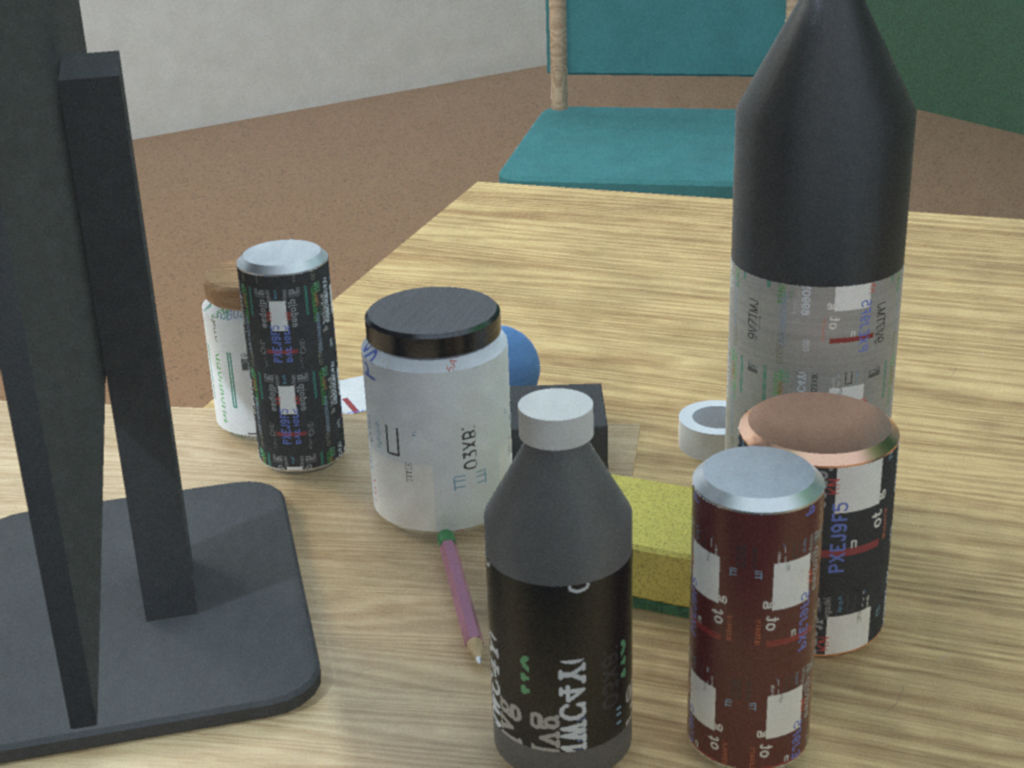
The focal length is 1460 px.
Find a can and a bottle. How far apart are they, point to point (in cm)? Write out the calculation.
Can: at (753, 605), depth ≈ 58.5 cm
Bottle: at (560, 594), depth ≈ 58.2 cm
Offset across the image ≈ 7.8 cm
Depth offset = 58.5 − 58.2 = 0.3 cm
Distance = √(offset across the image² + depth offset²) = √(7.8² + 0.3²) = 7.8 cm
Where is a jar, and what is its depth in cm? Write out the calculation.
Position in the image: (436, 406)
Edge pixels: (432, 287), (442, 529)
Size in pixels = √((442 − 432)² + (529 − 287)²) = 242 px
Real size ≈ 13.4 cm
Distance from the camera = focal length × real size ÷ size in pixels = 1460 × 13.4 ÷ 242 = 80.8 cm
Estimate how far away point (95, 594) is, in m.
0.496
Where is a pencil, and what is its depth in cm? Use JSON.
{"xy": [461, 594], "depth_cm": 73.9}
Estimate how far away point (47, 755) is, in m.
0.647
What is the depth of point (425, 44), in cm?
457.9
